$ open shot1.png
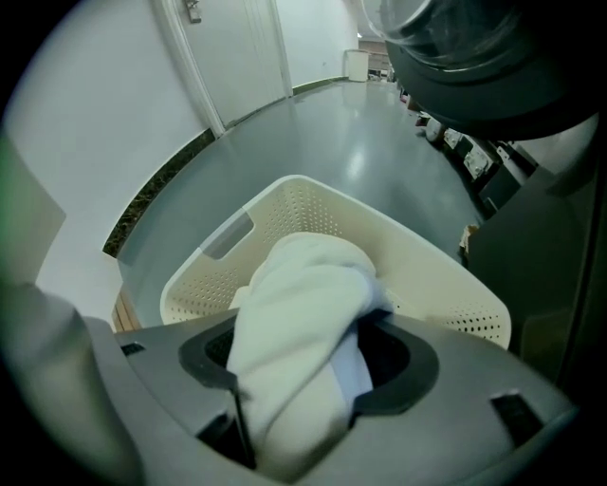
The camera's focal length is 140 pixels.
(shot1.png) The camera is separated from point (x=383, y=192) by 35.6 cm.
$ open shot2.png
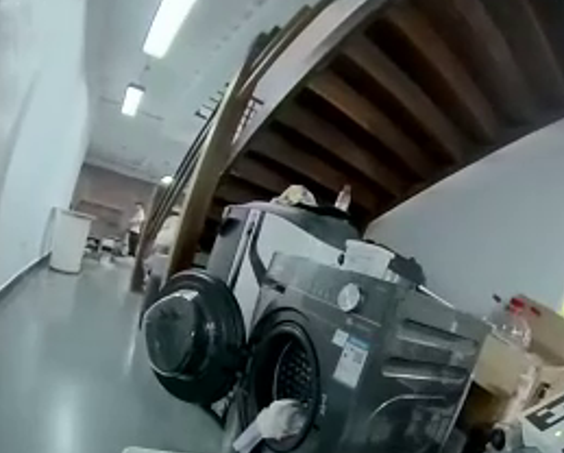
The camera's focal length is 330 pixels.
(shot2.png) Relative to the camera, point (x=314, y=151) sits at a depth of 240.4 cm.
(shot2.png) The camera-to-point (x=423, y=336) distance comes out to 70.5 cm.
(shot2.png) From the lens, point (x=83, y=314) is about 265.4 cm away.
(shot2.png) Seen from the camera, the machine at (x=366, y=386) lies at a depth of 62.7 cm.
